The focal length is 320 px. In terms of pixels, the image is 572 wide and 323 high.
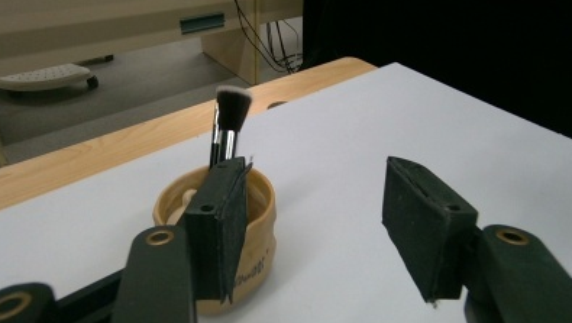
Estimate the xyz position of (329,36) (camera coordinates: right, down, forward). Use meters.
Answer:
(0.198, -0.567, 1.433)

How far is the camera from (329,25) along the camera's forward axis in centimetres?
139.5

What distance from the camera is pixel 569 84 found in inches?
33.32

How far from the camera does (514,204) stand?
1.053 ft

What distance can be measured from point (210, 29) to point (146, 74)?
58.8cm

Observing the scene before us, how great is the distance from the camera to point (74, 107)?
150.3cm

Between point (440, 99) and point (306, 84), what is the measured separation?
0.701 feet

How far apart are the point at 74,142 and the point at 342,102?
51.21 inches

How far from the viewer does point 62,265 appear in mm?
243

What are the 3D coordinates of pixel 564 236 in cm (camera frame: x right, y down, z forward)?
(26.0, 7.1, 29.3)

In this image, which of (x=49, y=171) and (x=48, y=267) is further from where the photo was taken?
(x=49, y=171)

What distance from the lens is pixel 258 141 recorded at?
0.378m

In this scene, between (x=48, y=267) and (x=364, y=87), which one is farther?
(x=364, y=87)

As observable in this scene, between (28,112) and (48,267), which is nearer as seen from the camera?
(48,267)

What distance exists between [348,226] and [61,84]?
174.4 cm

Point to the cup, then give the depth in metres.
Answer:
(261,229), 0.197 metres

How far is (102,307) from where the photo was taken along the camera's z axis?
0.063m

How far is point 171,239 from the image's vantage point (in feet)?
0.220

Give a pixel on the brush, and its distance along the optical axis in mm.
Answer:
[232,110], 218 mm
